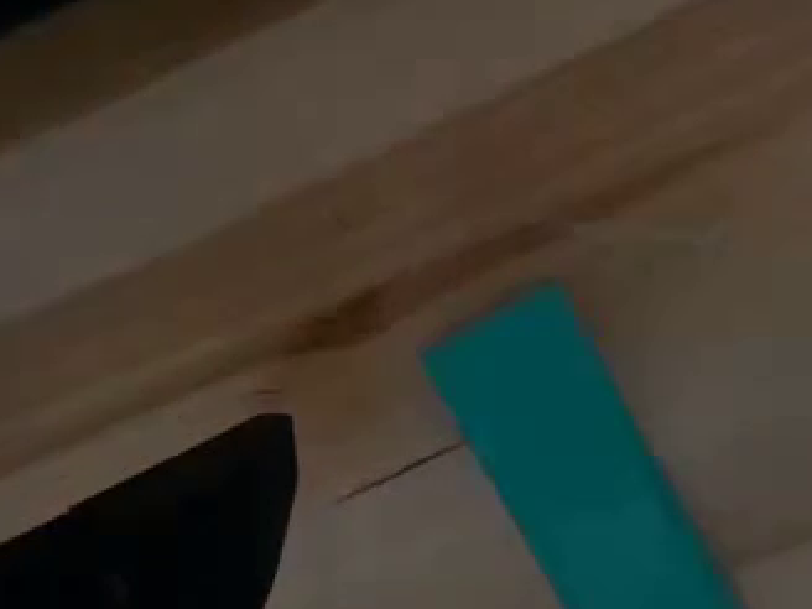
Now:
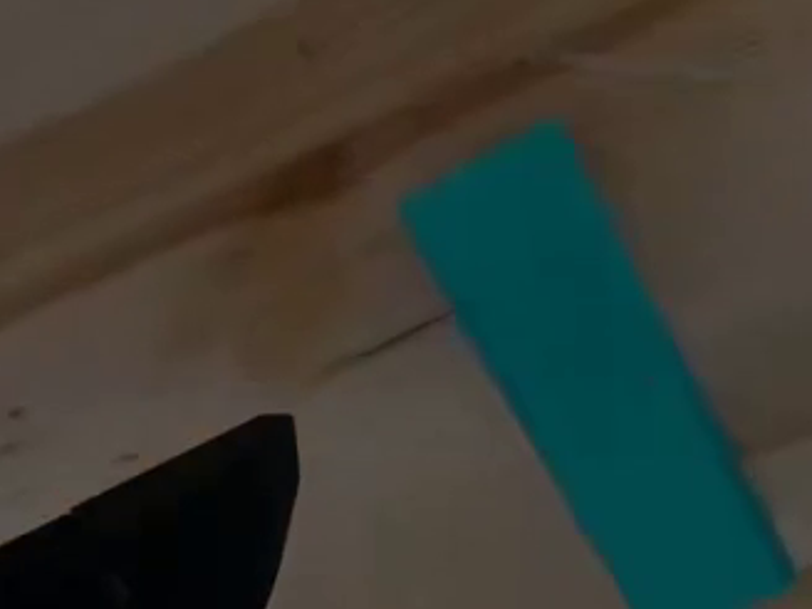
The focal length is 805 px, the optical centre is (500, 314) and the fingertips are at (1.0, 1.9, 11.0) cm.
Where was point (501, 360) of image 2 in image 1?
[510, 487]
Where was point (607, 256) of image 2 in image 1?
[603, 397]
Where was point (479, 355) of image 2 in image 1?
[489, 479]
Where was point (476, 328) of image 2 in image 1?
[486, 455]
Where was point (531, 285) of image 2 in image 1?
[536, 423]
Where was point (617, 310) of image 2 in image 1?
[613, 443]
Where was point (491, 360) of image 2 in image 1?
[501, 487]
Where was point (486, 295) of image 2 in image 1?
[496, 427]
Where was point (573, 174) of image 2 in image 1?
[572, 329]
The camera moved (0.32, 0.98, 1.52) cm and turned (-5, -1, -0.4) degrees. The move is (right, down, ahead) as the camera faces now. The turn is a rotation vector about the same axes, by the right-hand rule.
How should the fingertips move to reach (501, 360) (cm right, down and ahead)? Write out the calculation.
In image 1: (510, 487)
Lens distortion: small
Corrected for the turn = (510, 487) rotated by (5, 1, 0.4) degrees = (523, 415)
Parallax in y = 415 - 360 = 55 px
Pixels from centre = 415 - 314 = 101 px
Depth = (focal length · move down - pixels from centre · move ahead) / parallax = (805 · 0.98 - 101 · 1.52) / 55 = (788.9 - 153.52) / 55 = 635.38 / 55 = 11.6 cm
Right of the camera = (x - centre x) · depth / focal length = (501 - 500) · 11.6 / 805 = 0.0 cm
Down from the camera = (y - centre y) · depth / focal length = (360 - 314) · 11.6 / 805 = 0.7 cm
From the fingertips = (right, down, depth) - fingertips = (0.0, 0.7, 11.6) - (1.0, 1.9, 11.0) = (-1.0, -1.2, 0.6) cm
Between the fingers? maybe
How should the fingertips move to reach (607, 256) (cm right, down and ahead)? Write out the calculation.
In image 1: (603, 397)
Lens distortion: small
Corrected for the turn = (603, 397) rotated by (5, 1, 0.4) degrees = (616, 327)
Parallax in y = 327 - 256 = 71 px
Pixels from centre = 327 - 314 = 13 px
Depth = (focal length · move down - pixels from centre · move ahead) / parallax = (805 · 0.98 - 13 · 1.52) / 71 = (788.9 - 19.76) / 71 = 769.14 / 71 = 10.8 cm
Right of the camera = (x - centre x) · depth / focal length = (607 - 500) · 10.8 / 805 = 1.4 cm
Down from the camera = (y - centre y) · depth / focal length = (256 - 314) · 10.8 / 805 = -0.8 cm
From the fingertips = (right, down, depth) - fingertips = (1.4, -0.8, 10.8) - (1.0, 1.9, 11.0) = (0.4, -2.7, -0.2) cm
Between the fingers? no
